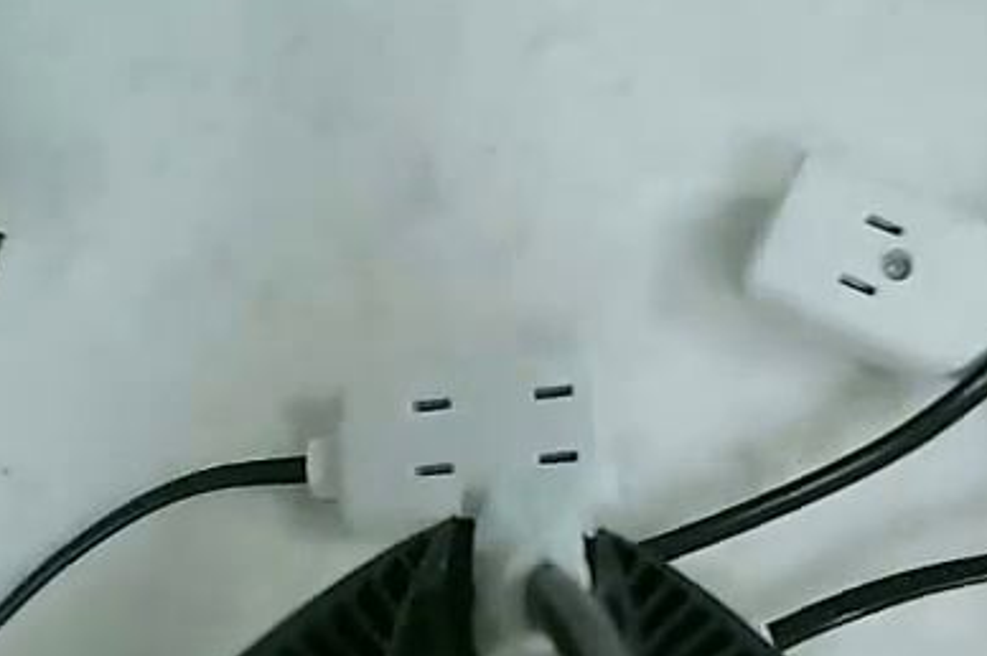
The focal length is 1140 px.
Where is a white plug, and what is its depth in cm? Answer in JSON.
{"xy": [909, 280], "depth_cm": 20.1}
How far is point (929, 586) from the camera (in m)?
0.193
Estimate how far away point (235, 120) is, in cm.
23.2
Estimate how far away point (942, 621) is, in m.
0.204
